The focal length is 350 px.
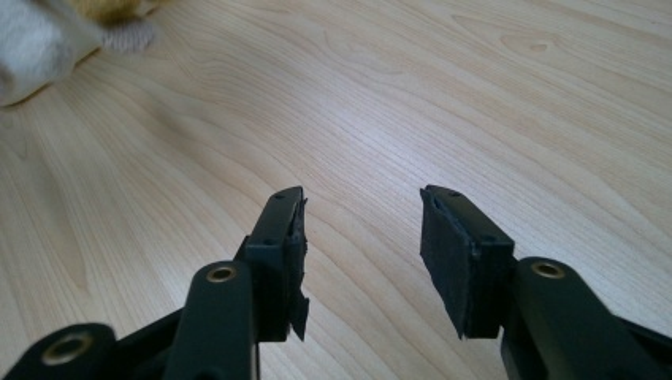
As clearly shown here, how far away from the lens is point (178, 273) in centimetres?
19.4

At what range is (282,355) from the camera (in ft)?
0.533

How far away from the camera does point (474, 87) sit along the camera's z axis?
0.688 ft

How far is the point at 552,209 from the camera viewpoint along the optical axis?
0.168 meters

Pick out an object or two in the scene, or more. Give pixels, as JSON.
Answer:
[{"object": "toy", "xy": [38, 40]}]

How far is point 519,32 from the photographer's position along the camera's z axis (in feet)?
0.728

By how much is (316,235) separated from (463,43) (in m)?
0.160

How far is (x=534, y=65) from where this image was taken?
208mm

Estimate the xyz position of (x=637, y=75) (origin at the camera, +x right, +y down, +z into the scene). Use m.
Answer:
(0.168, -0.064, 0.191)

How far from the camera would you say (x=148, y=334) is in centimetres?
6.2

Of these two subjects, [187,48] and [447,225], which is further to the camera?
[187,48]

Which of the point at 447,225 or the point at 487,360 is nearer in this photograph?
the point at 447,225

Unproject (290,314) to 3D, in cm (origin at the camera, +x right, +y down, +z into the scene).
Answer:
(-1.0, 2.8, 7.7)

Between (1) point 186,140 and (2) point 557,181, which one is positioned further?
(1) point 186,140

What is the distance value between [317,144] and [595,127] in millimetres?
153

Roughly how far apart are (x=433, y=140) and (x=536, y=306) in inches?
5.91

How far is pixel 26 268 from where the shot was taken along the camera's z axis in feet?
0.717

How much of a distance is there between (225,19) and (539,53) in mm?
246
